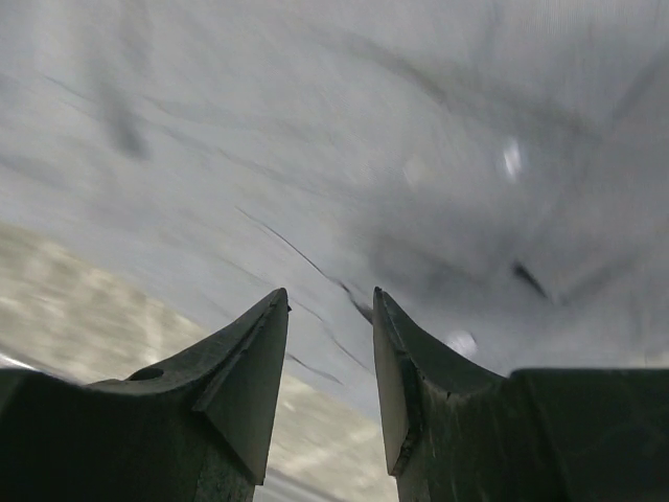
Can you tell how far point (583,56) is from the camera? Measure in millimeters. 133mm
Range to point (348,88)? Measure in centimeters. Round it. 15cm
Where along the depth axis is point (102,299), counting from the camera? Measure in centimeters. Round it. 24cm
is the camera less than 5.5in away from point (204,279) No
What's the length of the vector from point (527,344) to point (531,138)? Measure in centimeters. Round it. 10cm
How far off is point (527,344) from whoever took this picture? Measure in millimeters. 193mm
